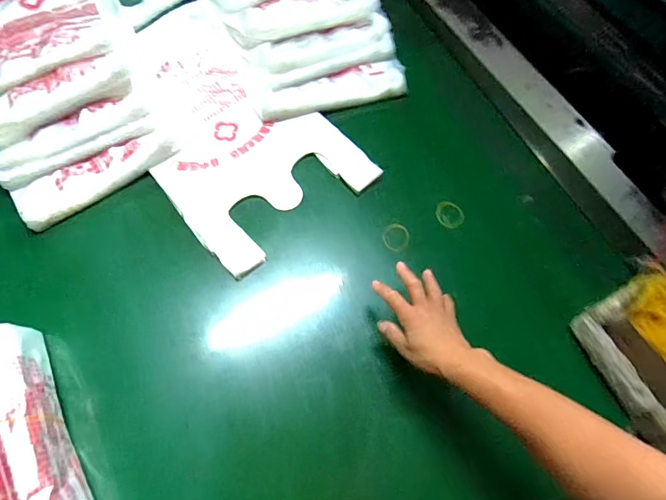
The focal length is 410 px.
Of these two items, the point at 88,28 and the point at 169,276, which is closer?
the point at 169,276

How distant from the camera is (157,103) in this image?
678mm

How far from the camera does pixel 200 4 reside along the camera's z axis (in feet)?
2.512

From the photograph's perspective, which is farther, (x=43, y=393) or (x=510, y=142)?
(x=510, y=142)

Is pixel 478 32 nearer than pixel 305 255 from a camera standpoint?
No

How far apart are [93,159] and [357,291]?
1.565 feet

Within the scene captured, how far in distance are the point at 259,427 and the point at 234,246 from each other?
25.7 cm

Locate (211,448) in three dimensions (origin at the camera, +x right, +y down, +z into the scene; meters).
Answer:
(-0.157, 0.255, 0.520)

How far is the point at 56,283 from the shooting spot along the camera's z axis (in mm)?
580

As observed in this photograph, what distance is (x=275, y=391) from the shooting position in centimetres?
54.7

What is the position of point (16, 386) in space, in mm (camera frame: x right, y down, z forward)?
(-362, 156, 450)

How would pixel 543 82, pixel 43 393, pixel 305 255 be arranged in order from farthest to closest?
pixel 543 82 → pixel 305 255 → pixel 43 393

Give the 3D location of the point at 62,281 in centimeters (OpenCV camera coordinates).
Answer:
(-39.9, 4.6, 58.3)

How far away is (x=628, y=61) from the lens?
21.46 inches

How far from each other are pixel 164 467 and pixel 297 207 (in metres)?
0.402

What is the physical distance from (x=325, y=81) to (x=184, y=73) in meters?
0.256

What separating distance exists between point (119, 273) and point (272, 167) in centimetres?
28.9

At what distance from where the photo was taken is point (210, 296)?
0.591 m

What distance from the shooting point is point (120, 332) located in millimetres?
558

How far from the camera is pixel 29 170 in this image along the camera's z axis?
24.39 inches

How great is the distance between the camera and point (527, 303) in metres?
0.835

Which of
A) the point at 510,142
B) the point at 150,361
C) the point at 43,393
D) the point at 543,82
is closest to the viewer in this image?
the point at 43,393

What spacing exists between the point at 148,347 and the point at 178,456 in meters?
0.147
